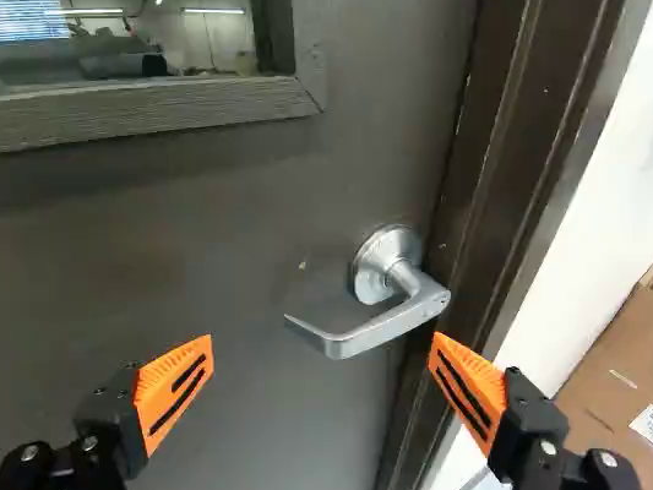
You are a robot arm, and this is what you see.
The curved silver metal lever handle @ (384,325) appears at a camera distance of 22.4 centimeters.
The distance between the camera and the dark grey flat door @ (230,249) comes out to 20.7 centimeters.
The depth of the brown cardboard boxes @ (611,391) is 79.7 centimeters.
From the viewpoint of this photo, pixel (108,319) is 18.2 centimeters away.
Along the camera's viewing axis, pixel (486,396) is 12.0 centimeters out.
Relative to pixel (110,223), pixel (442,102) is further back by 9.3 centimeters.
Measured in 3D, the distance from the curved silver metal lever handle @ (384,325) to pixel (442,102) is 18.9 centimeters.
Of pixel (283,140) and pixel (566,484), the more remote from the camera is pixel (283,140).
